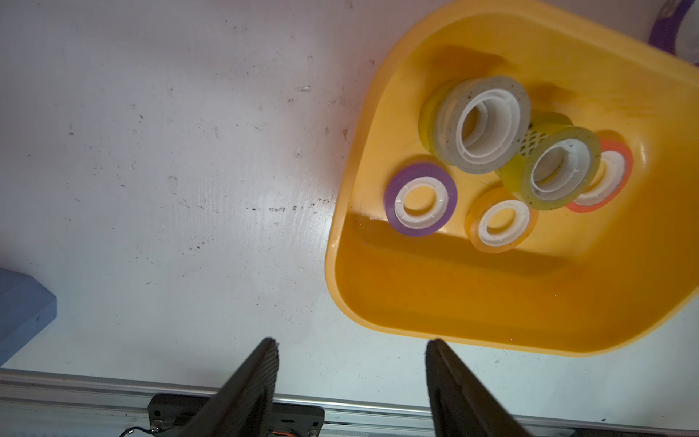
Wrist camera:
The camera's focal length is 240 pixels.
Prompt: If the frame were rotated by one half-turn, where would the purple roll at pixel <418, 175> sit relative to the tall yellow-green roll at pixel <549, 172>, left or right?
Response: Right

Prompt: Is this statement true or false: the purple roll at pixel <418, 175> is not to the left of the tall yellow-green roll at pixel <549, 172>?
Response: False

